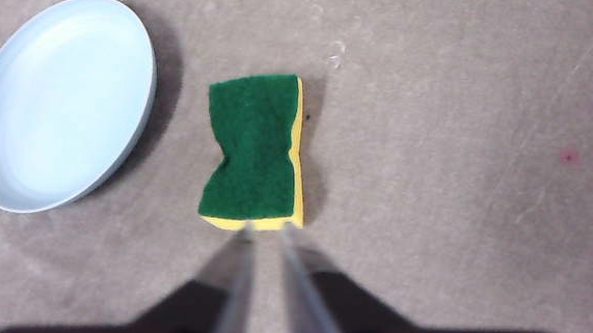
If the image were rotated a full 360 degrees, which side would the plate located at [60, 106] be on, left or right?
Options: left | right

left

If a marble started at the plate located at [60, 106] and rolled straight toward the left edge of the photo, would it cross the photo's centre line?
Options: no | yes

no

